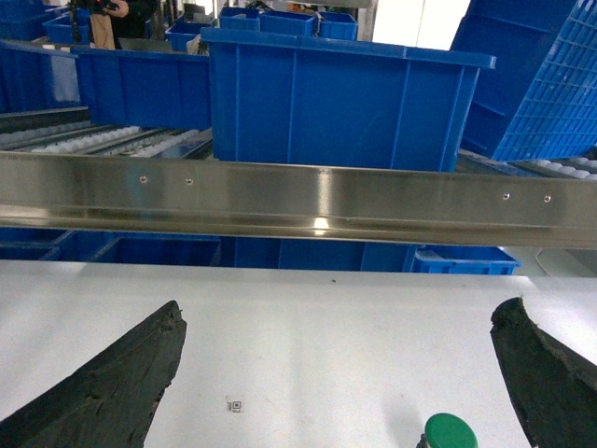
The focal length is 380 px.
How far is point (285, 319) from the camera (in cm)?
48.1
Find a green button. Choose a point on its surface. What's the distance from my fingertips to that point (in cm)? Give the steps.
Where the fingertips would meet: at (338, 312), depth: about 10.1 cm
Green button: at (450, 432), depth: about 27.8 cm
Forward = object depth - fingertip depth = 27.8 - 10.1 = 17.7 cm
Right of the fingertips: about 10.0 cm
Down from the fingertips: about 13.1 cm
Total distance = sqrt(forward^2 + right^2 + down^2) = sqrt(17.7^2 + 10.0^2 + 13.1^2) = 24.2 cm
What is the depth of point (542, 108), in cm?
70.3
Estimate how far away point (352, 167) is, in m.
0.496
